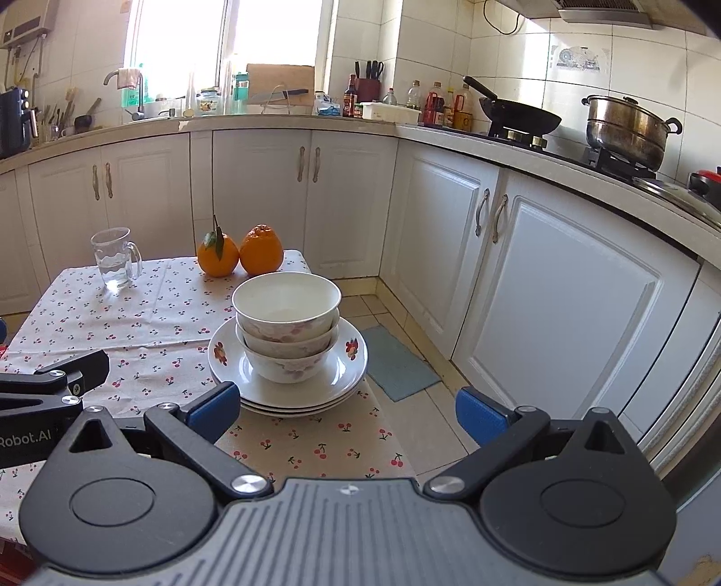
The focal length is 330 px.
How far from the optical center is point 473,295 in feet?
3.28

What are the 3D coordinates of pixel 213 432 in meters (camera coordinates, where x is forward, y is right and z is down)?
(0.101, -0.045, 0.041)

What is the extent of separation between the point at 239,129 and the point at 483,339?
1113 mm

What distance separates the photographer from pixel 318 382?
359 mm

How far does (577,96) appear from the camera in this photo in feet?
2.83

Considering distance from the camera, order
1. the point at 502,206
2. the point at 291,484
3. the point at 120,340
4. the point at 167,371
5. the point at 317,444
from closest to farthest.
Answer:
the point at 291,484, the point at 317,444, the point at 167,371, the point at 120,340, the point at 502,206

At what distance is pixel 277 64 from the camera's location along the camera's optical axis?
131.8 centimetres

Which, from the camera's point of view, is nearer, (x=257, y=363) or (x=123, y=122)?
(x=257, y=363)

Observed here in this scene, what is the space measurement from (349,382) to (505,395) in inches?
28.42

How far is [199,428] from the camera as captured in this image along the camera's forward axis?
0.09 metres

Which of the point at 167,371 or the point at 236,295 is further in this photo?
the point at 167,371

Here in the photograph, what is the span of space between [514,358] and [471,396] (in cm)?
84.8

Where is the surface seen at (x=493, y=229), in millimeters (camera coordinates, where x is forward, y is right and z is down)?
(867, 405, -228)

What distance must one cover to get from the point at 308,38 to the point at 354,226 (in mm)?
1132

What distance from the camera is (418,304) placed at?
1320mm

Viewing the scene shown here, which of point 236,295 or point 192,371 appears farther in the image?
point 192,371

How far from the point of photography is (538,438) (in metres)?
0.07

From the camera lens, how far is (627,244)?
19.25 inches

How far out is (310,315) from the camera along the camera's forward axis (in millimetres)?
353

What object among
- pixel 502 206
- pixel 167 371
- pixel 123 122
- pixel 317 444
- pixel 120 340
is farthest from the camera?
pixel 123 122

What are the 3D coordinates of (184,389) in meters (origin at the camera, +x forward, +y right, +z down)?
(0.356, -0.195, 0.093)

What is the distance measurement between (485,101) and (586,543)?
127.6 centimetres

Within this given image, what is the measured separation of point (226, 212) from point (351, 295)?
716 millimetres
